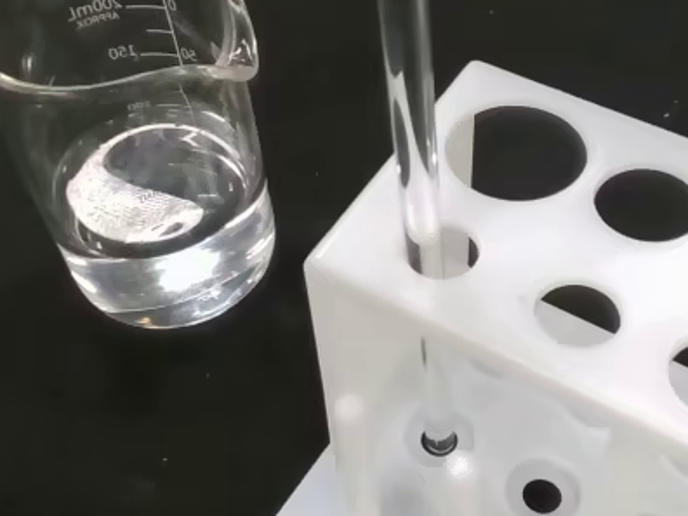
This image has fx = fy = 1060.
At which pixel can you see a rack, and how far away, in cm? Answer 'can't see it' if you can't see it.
(614, 391), 19.4 centimeters
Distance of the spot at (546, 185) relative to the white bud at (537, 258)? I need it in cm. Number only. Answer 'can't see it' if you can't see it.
can't see it
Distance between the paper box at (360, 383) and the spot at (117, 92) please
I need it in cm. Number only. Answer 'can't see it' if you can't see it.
can't see it
